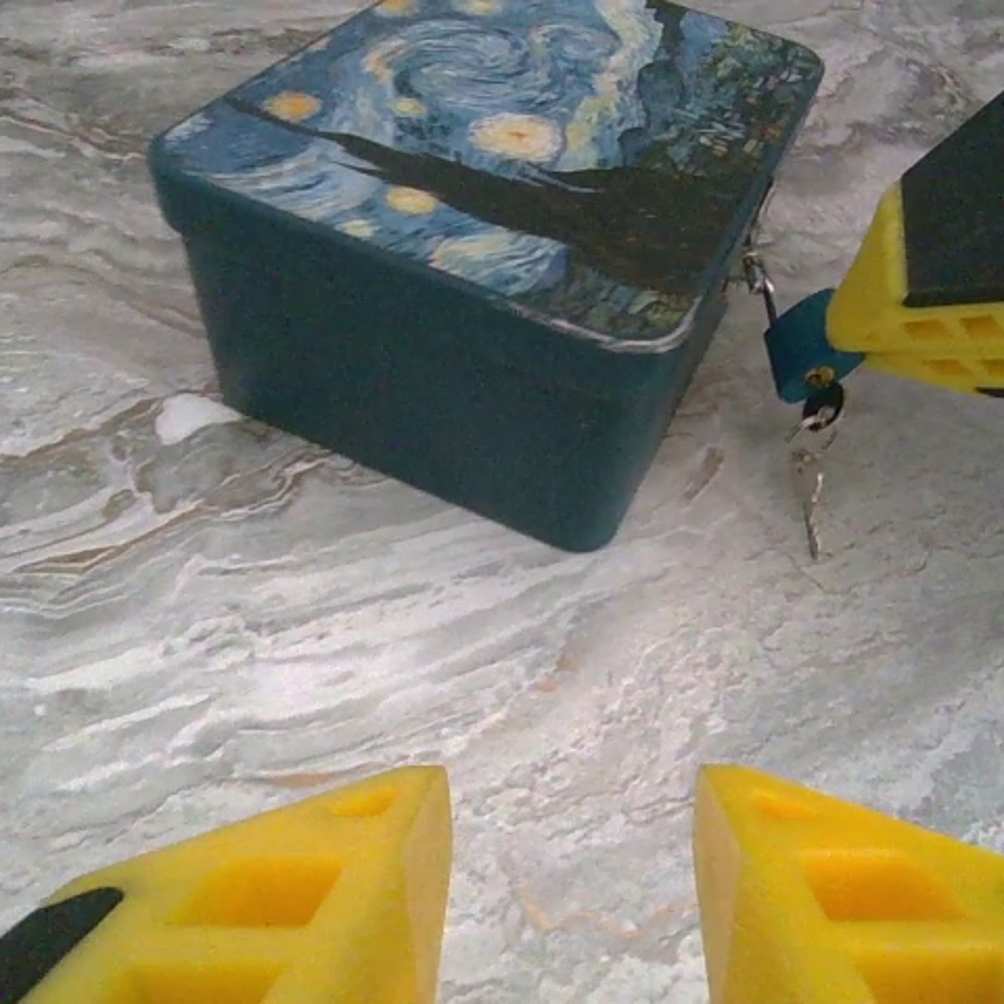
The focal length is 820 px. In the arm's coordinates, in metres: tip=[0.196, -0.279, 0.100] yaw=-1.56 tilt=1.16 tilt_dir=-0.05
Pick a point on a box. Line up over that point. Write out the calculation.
Box: pixel (446, 356)
Going straight down, the gripper lands at: (509, 971)
Error right in the picture ≈ -0.024 m
Error up in the picture ≈ 0.111 m
Picture right, in the arm's axes = (cos(yaw), sin(yaw)) = (cos(-1.56), sin(-1.56)) = (0.011, -1.000)
Picture up, in the arm's axes = (-sin(yaw), cos(yaw)) = (1.000, 0.011)
Move = error right · picture right + error up · picture up = -0.024 · (0.011, -1.000) + 0.111 · (1.000, 0.011) = (0.111, 0.025) m
Goal = tip + move = (0.196, -0.279) + (0.111, 0.025) = (0.307, -0.254) m
Distance to move = √(0.111² + 0.025²) = 0.114 m
Lined up already (within 0.02 m)? 0.114 ≥ 0.02, so no
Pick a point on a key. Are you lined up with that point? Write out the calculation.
Key: pixel (808, 492)
Going straight down, the gripper lands at: (509, 971)
Error right in the picture ≈ 0.081 m
Error up in the picture ≈ 0.127 m
Picture right, in the arm's axes = (cos(yaw), sin(yaw)) = (cos(-1.56), sin(-1.56)) = (0.011, -1.000)
Picture up, in the arm's axes = (-sin(yaw), cos(yaw)) = (1.000, 0.011)
Move = error right · picture right + error up · picture up = 0.081 · (0.011, -1.000) + 0.127 · (1.000, 0.011) = (0.128, -0.080) m
Goal = tip + move = (0.196, -0.279) + (0.128, -0.080) = (0.324, -0.359) m
Distance to move = √(0.128² + (-0.080)²) = 0.151 m
Lined up (within 0.02 m)? 0.151 ≥ 0.02, so no
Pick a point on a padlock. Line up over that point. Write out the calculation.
Padlock: pixel (797, 362)
Going straight down, the gripper lands at: (509, 971)
Error right in the picture ≈ 0.070 m
Error up in the picture ≈ 0.143 m
Picture right, in the arm's axes = (cos(yaw), sin(yaw)) = (cos(-1.56), sin(-1.56)) = (0.011, -1.000)
Picture up, in the arm's axes = (-sin(yaw), cos(yaw)) = (1.000, 0.011)
Move = error right · picture right + error up · picture up = 0.070 · (0.011, -1.000) + 0.143 · (1.000, 0.011) = (0.144, -0.068) m
Goal = tip + move = (0.196, -0.279) + (0.144, -0.068) = (0.340, -0.347) m
Distance to move = √(0.144² + (-0.068)²) = 0.159 m
Lined up already (within 0.02 m)? 0.159 ≥ 0.02, so no
